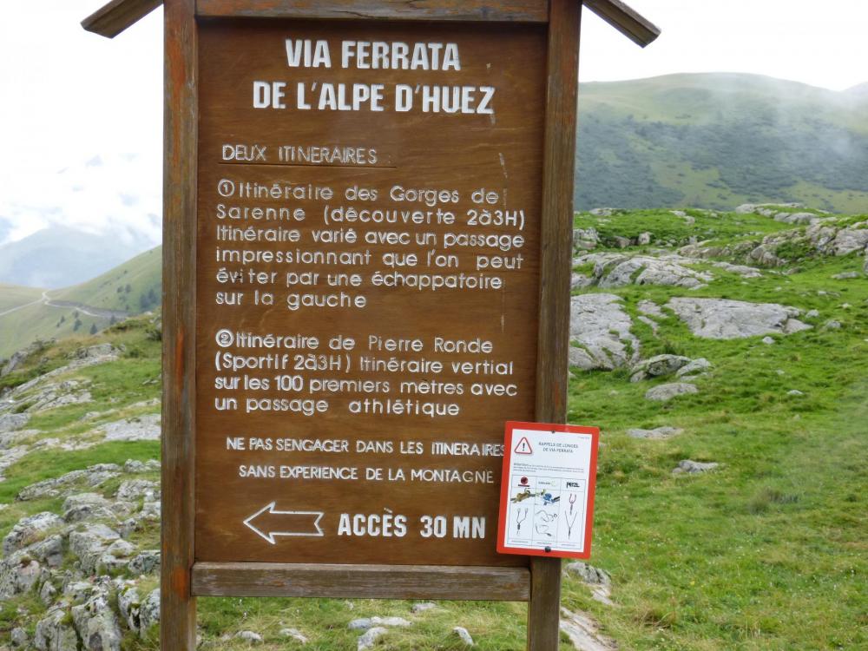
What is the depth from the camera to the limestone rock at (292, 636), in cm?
707.8
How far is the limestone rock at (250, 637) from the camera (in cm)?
701.8
